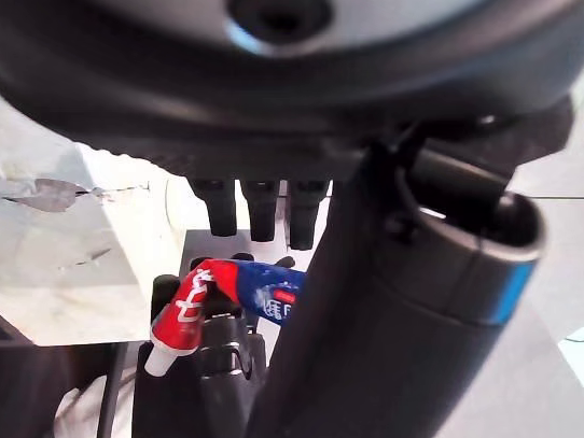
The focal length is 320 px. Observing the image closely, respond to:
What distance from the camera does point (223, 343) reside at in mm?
155

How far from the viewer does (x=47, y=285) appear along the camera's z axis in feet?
1.138

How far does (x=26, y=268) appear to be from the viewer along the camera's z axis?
1.052ft

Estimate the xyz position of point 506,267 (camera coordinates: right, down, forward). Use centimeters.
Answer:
(3.2, 0.7, 4.9)

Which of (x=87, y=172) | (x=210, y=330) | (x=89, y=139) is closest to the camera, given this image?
(x=89, y=139)

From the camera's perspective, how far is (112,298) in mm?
384

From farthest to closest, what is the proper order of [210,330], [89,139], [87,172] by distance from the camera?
[87,172] → [210,330] → [89,139]

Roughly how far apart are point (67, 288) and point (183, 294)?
0.267 m

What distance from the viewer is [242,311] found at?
17.9cm

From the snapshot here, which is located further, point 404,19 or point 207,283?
point 207,283

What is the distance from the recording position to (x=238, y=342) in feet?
0.516

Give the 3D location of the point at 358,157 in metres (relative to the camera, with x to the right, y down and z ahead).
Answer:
(0.012, -0.011, 0.061)

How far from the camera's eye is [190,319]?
0.172 m

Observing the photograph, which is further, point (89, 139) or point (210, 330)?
point (210, 330)

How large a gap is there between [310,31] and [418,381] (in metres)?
0.061

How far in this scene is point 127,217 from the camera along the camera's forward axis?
327mm

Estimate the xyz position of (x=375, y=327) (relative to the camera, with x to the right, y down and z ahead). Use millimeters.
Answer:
(15, 20, 59)

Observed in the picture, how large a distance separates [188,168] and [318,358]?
5.0 cm

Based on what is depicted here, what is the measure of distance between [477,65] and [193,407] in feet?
0.727

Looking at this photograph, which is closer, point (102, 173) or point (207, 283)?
point (207, 283)

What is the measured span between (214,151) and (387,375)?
0.176ft

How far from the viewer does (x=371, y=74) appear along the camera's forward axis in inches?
1.84
